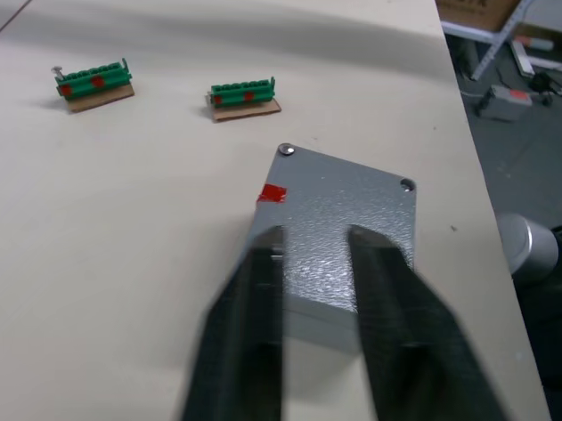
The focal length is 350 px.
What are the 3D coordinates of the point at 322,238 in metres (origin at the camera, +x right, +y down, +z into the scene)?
(0.017, 0.011, 0.140)

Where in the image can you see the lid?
(341, 229)

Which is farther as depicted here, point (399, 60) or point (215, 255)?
point (399, 60)

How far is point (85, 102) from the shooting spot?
0.227m

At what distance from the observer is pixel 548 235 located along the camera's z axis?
1.081 ft

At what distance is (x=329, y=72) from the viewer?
0.924 feet

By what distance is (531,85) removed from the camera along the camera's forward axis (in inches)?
56.55

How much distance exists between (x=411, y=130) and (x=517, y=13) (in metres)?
1.321

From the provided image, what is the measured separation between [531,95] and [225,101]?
1637mm

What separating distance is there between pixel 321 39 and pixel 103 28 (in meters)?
0.179

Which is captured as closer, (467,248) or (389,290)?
(389,290)

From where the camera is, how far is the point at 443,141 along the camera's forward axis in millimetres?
257

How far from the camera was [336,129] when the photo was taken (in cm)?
24.8

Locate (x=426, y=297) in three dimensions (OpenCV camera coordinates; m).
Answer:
(0.029, 0.018, 0.070)

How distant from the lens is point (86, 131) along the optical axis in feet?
0.718

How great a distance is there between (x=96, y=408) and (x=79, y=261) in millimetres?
68

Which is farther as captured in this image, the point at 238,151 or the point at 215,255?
the point at 238,151

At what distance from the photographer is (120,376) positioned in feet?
0.481
